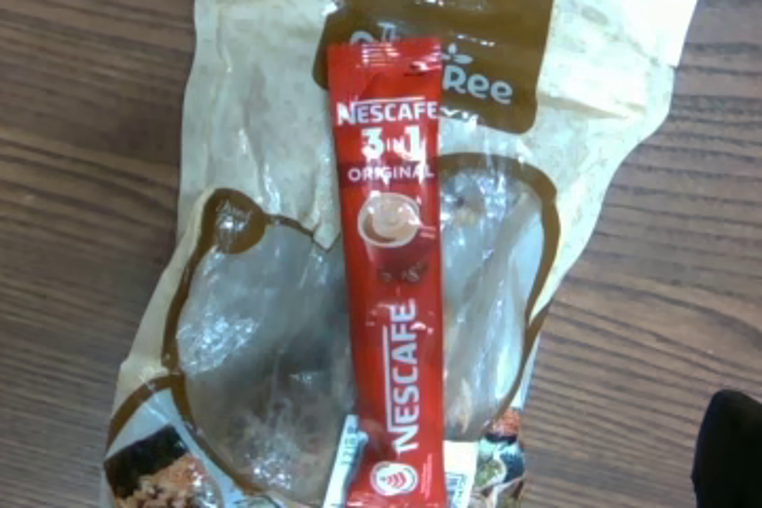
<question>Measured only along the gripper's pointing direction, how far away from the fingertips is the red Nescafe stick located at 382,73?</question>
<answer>~12.5 centimeters</answer>
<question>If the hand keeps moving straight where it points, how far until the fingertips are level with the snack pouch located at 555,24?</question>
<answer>~14.7 centimeters</answer>
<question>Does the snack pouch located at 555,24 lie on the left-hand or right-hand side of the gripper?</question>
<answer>Right</answer>
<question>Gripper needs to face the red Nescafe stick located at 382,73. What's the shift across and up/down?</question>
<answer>Right: 1.8 centimeters, up: 1.4 centimeters</answer>
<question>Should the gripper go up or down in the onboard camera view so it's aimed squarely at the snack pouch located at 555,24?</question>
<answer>Up</answer>
